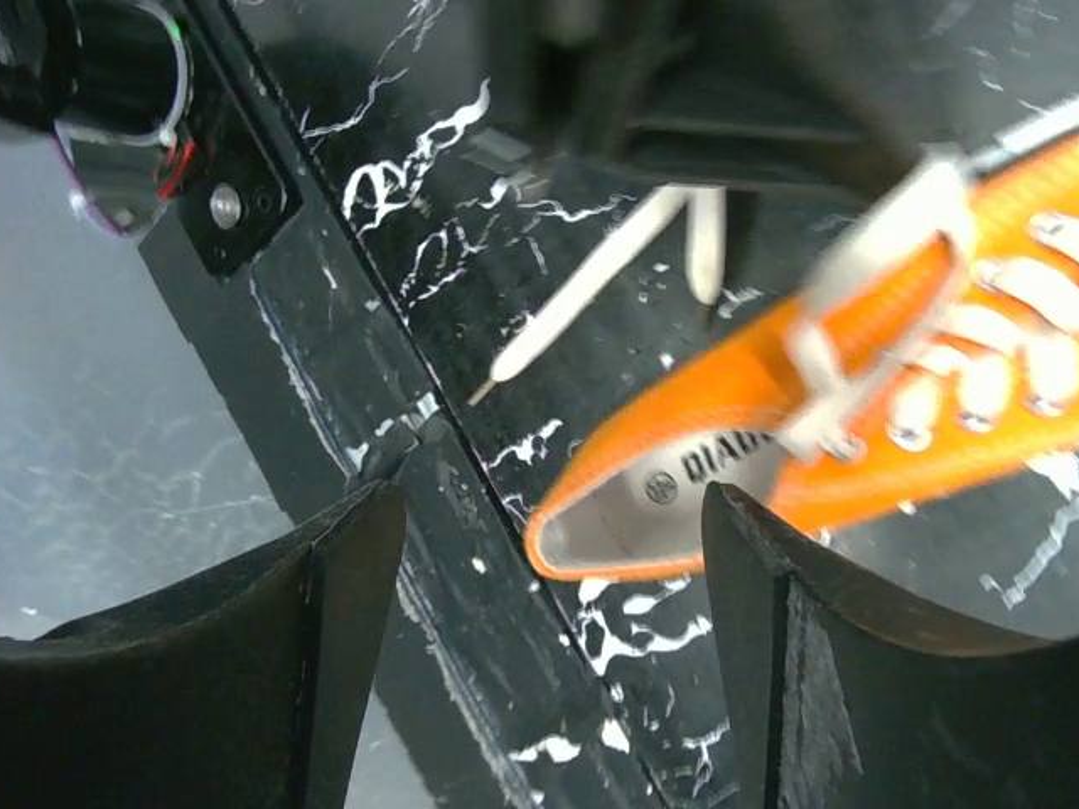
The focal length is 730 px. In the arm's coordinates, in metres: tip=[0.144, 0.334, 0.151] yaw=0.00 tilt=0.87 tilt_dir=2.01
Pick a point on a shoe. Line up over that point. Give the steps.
Shoe: at (1044, 304)
Where the gripper would land: (677, 443)
Gap right in the image ≈ 0.094 m
Gap up in the image ≈ 0.040 m
Image right, in the arm's axes = (cos(yaw), sin(yaw)) = (cos(0.00), sin(0.00)) = (1.000, 0.000)
Image up, in the arm's axes = (-sin(yaw), cos(yaw)) = (0.000, 1.000)
Move = gap right · image right + gap up · image up = 0.094 · (1.000, 0.000) + 0.040 · (0.000, 1.000) = (0.094, 0.040) m
Target = tip + move = (0.144, 0.334) + (0.094, 0.040) = (0.238, 0.374) m
Length of the move = √(0.094² + 0.040²) = 0.102 m
Lined up before the move (within 0.02 m)? 0.102 ≥ 0.02, so no
